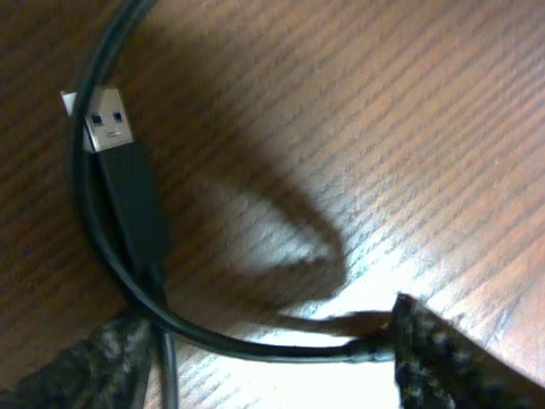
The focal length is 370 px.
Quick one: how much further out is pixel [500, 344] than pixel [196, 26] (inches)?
roughly 1.7 inches
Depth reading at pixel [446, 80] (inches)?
roughly 4.2 inches
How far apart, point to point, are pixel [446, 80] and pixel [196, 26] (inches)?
roughly 2.8 inches
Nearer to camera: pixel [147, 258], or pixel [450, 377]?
pixel [450, 377]
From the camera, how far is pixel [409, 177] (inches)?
roughly 4.4 inches
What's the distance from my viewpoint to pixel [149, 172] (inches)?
roughly 3.6 inches
